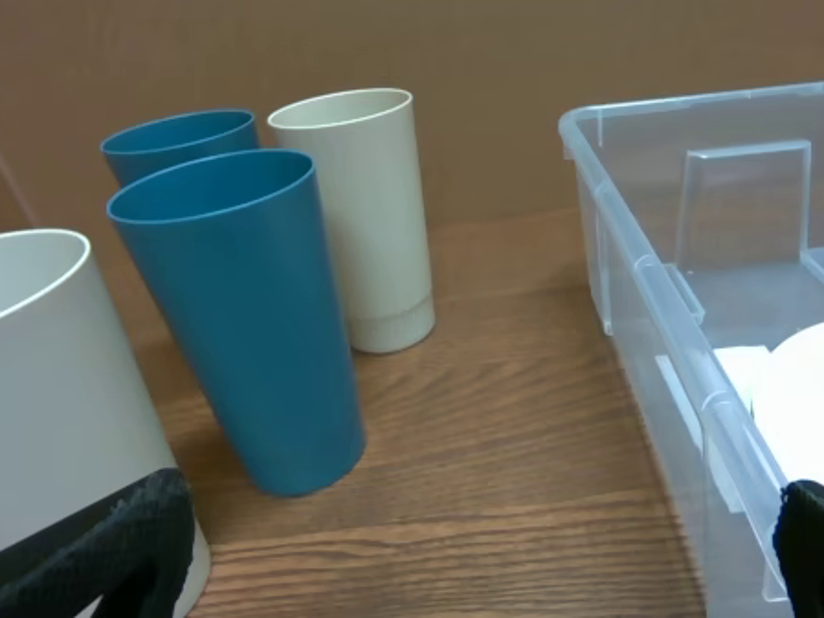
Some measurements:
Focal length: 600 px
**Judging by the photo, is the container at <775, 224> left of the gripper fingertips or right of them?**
right

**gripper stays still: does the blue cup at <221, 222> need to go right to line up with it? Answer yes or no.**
Yes.

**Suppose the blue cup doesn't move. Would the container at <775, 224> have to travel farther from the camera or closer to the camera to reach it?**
closer

